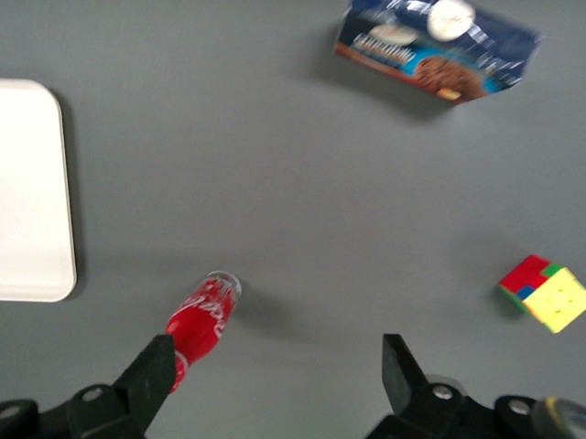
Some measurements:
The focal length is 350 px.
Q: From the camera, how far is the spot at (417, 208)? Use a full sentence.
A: From the lens, the spot at (417, 208) is about 424 millimeters away.
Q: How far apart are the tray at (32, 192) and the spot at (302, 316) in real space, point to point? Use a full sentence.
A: The direct distance between the tray at (32, 192) and the spot at (302, 316) works out to 366 millimeters.
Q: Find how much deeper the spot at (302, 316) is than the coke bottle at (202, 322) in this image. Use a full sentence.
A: Measured from the camera, the spot at (302, 316) sits behind the coke bottle at (202, 322) by 120 millimeters.
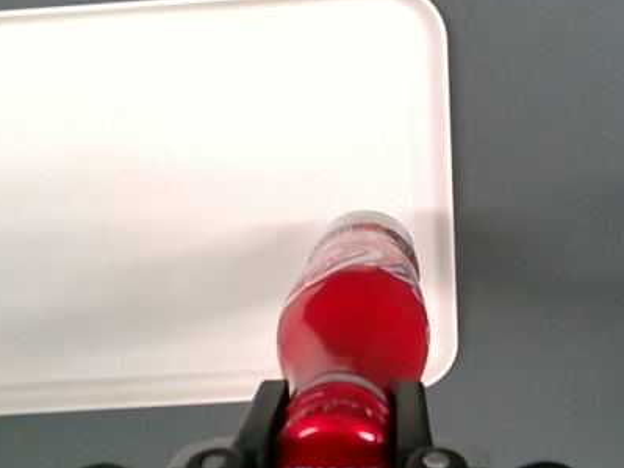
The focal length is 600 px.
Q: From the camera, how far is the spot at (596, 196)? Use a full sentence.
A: From the lens, the spot at (596, 196) is about 388 millimeters away.
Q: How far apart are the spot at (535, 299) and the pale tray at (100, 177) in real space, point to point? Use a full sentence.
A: The direct distance between the spot at (535, 299) and the pale tray at (100, 177) works out to 308 millimeters.
